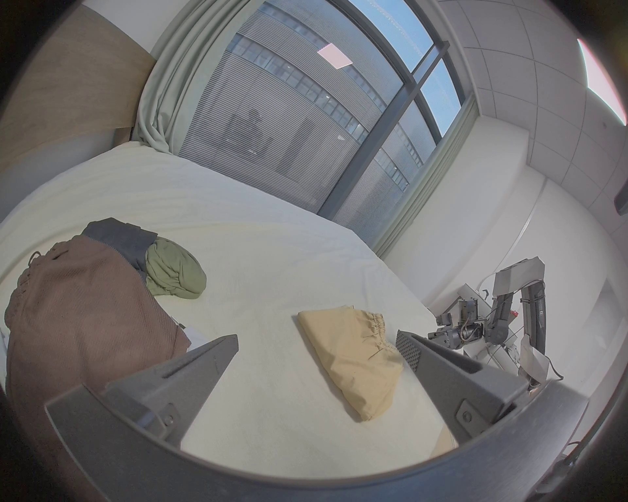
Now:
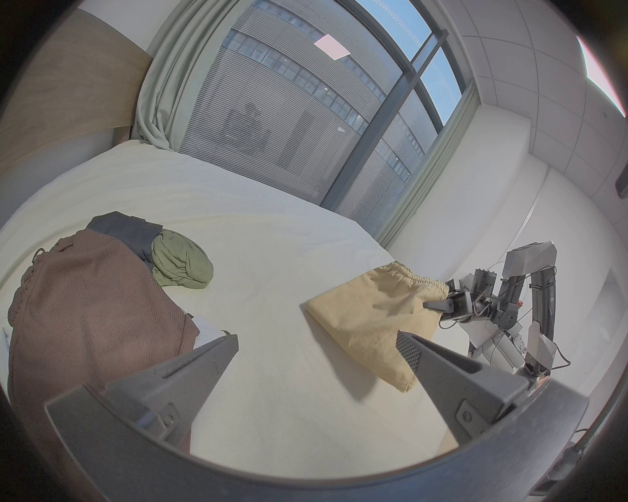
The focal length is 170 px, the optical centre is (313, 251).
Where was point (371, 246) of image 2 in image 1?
[366, 256]
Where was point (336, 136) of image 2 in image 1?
[335, 144]
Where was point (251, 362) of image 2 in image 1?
[241, 374]
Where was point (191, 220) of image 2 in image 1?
[187, 227]
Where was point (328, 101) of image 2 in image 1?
[329, 109]
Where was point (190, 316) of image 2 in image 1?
[182, 327]
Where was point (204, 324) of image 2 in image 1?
[196, 336]
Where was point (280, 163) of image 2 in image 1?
[279, 170]
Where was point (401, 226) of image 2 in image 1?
[398, 235]
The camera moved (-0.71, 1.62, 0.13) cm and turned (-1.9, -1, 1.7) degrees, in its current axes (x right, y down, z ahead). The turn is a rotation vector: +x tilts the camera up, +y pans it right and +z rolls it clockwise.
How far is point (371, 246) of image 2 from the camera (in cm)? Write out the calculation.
Match in image 1: (366, 256)
Lens distortion: small
Corrected for the turn = (366, 256) rotated by (1.9, 1, -1.7) degrees = (369, 249)
Disparity in y = 249 - 246 = 3 px, too small to triangulate
Depth by eye: about 117.6 cm
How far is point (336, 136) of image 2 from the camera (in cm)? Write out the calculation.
Match in image 1: (335, 144)
Lens distortion: too large to triangulate
Depth by eye: about 124.8 cm
